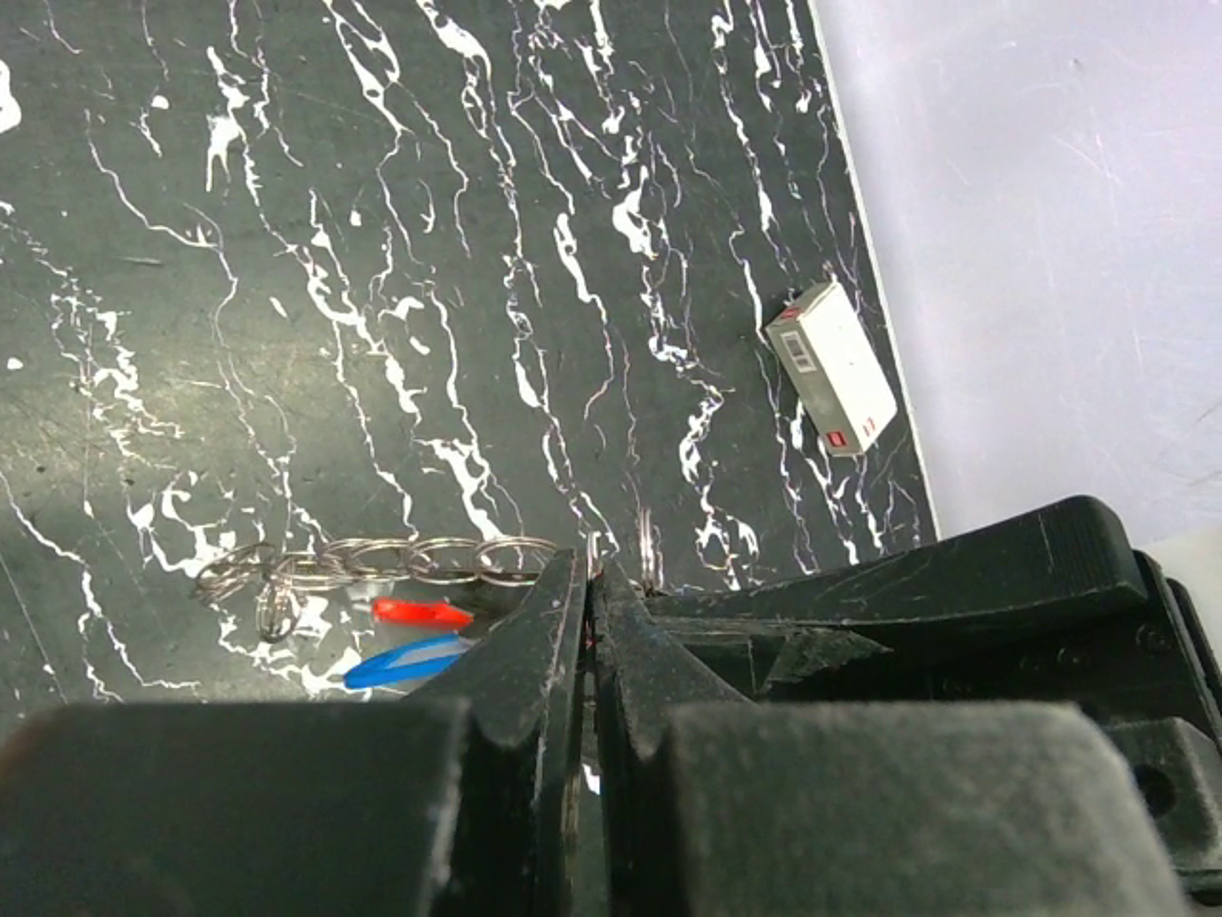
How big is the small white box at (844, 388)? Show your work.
Real span: about 11.9 cm
Endpoints: (798, 297), (872, 444)
Span in pixels = sqrt((872 - 798)^2 + (444 - 297)^2) = 165 px
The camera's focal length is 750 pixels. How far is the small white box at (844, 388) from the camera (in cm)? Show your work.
Distance = focal length * real span / span in pixels = 750 * 11.9 / 165 = 54.1 cm
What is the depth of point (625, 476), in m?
0.46
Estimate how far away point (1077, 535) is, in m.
0.15
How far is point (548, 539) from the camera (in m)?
0.42
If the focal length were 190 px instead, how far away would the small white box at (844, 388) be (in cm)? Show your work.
Distance = focal length * real span / span in pixels = 190 * 11.9 / 165 = 13.7 cm
